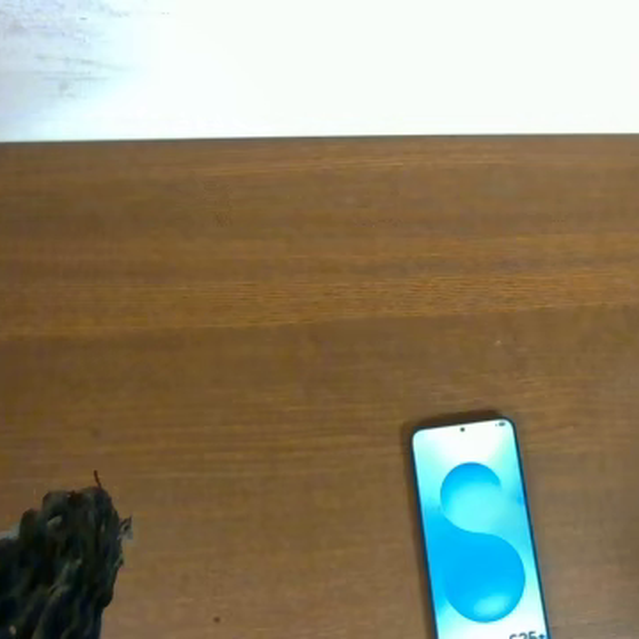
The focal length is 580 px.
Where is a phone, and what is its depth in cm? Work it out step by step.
Pixel: (483, 575)
Opposite edges: (422, 541), (530, 526)
Span in pixels = √((530 − 422)² + (541 − 526)²) = 109 px
Real span ≈ 7.5 cm
Distance from the camera = focal length × real span ÷ span in pixels = 580 × 7.5 ÷ 109 = 39.9 cm
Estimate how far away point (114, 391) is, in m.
0.394
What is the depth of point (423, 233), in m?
0.447
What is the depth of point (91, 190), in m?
0.424
